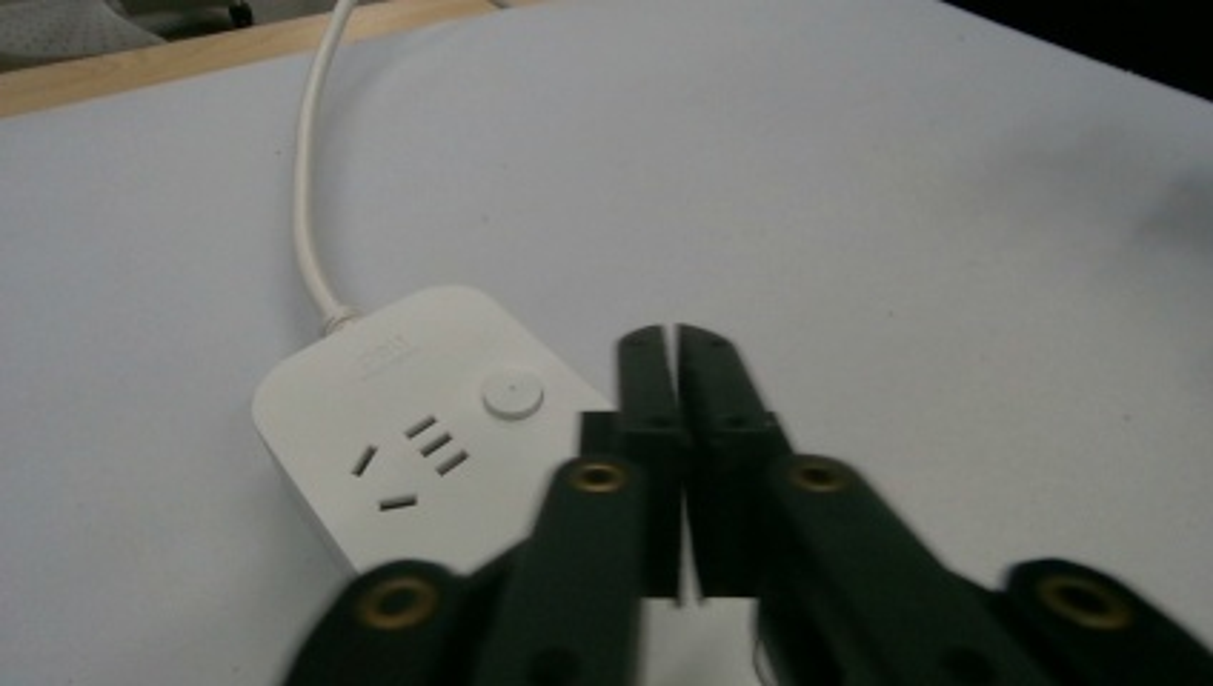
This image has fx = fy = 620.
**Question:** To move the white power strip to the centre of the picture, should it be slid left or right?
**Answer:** right

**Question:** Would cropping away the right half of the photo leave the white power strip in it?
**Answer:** yes

